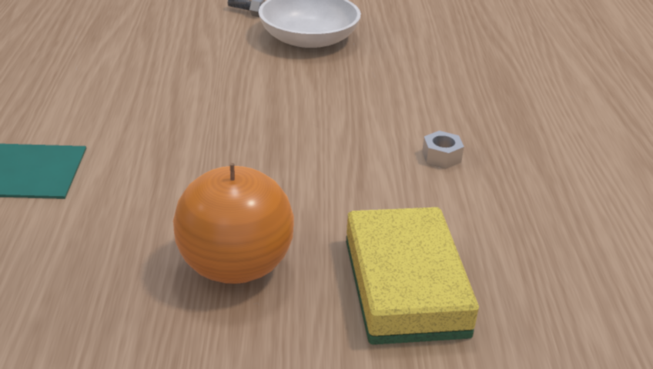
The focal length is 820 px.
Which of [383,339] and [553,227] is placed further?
[553,227]

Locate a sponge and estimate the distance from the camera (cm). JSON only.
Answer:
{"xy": [409, 277], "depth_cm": 44.5}

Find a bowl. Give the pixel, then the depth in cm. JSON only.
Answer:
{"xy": [309, 21], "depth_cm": 76.0}

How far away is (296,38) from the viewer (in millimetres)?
696

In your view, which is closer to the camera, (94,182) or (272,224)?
(272,224)

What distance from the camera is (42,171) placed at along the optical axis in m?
0.55

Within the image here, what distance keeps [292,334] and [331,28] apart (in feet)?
1.26

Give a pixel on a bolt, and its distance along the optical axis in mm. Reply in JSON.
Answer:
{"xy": [247, 5], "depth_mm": 771}

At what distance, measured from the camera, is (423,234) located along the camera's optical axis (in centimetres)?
47.6

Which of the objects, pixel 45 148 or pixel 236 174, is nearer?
pixel 236 174

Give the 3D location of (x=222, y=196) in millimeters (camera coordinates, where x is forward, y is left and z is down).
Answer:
(437, 55, 6)

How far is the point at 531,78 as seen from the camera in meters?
0.69

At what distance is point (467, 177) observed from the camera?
56.8 centimetres

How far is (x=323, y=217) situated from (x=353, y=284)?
6.6 cm

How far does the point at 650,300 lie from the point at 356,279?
171 mm

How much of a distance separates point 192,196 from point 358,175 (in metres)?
0.15

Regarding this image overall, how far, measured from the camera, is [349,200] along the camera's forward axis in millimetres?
541

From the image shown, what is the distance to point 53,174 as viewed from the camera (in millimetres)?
548

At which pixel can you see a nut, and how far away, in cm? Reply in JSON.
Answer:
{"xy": [443, 149], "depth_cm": 57.1}

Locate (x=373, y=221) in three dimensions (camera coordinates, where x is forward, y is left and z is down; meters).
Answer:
(0.484, -0.028, 0.022)

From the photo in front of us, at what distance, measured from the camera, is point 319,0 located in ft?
2.50
